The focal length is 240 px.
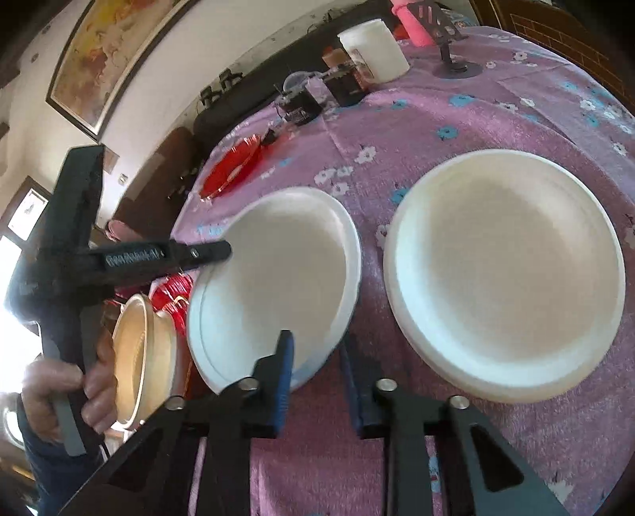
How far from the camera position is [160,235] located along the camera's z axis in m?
1.22

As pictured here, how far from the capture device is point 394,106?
0.24m

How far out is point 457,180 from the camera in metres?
0.12

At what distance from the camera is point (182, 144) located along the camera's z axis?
56.14 inches

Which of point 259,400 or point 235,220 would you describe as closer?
point 259,400

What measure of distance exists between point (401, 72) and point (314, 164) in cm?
24.0

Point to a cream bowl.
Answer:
[139,357]

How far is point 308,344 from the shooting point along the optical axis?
15.0 centimetres

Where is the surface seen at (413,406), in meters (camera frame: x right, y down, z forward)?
(0.032, 0.042, 0.065)

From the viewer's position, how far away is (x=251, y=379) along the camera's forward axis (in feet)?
0.26

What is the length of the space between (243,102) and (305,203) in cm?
150.1

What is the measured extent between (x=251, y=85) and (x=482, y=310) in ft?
5.31

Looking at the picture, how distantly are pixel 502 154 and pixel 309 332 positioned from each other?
0.17 m

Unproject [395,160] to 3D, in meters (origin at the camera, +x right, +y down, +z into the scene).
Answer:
(0.077, -0.107, 0.205)

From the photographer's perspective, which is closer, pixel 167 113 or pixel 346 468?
pixel 346 468

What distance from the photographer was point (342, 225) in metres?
0.14

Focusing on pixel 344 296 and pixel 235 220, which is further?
pixel 235 220

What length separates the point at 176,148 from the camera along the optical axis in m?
1.38
